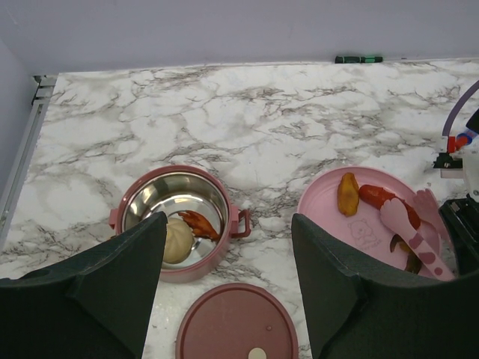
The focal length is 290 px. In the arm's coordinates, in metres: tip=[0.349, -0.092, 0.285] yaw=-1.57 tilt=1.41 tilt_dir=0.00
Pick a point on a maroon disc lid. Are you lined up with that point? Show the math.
Maroon disc lid: at (236, 321)
Going straight down, the gripper lands at: (232, 301)
Gap right in the picture ≈ 0.006 m
Gap up in the picture ≈ -0.023 m
Picture right, in the arm's axes = (cos(yaw), sin(yaw)) = (cos(-1.57), sin(-1.57)) = (0.001, -1.000)
Picture up, in the arm's axes = (-sin(yaw), cos(yaw)) = (1.000, 0.001)
Move = gap right × picture right + gap up × picture up = 0.006 × (0.001, -1.000) + (-0.023) × (1.000, 0.001) = (-0.023, -0.006) m
New position = tip + move = (0.349, -0.092) + (-0.023, -0.006) = (0.326, -0.098) m
Distance to move = √((-0.023)² + (-0.006)²) = 0.024 m
Lined up (within 0.02 m)? 0.024 ≥ 0.02, so no
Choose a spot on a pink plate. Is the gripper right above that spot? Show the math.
Pink plate: at (361, 231)
Going straight down, the gripper lands at: (232, 301)
Gap right in the picture ≈ 0.188 m
Gap up in the picture ≈ 0.097 m
Picture right, in the arm's axes = (cos(yaw), sin(yaw)) = (cos(-1.57), sin(-1.57)) = (0.001, -1.000)
Picture up, in the arm's axes = (-sin(yaw), cos(yaw)) = (1.000, 0.001)
Move = gap right × picture right + gap up × picture up = 0.188 × (0.001, -1.000) + 0.097 × (1.000, 0.001) = (0.097, -0.188) m
New position = tip + move = (0.349, -0.092) + (0.097, -0.188) = (0.446, -0.280) m
Distance to move = √(0.097² + (-0.188)²) = 0.212 m
Lined up (within 0.02 m)? 0.212 ≥ 0.02, so no
